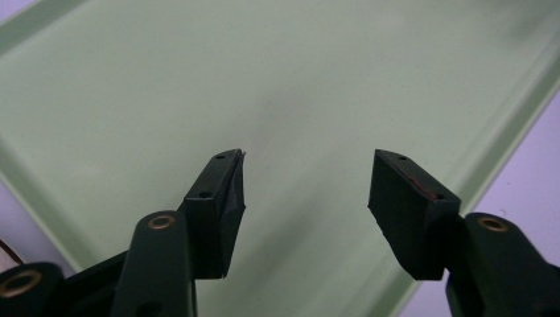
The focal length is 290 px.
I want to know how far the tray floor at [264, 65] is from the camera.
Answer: 23.2 cm
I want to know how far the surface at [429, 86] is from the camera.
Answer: 23.7 cm
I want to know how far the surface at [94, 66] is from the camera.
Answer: 21.6 cm
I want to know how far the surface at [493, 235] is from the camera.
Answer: 6.8 cm
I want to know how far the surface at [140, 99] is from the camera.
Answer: 21.2 cm
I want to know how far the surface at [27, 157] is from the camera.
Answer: 19.2 cm
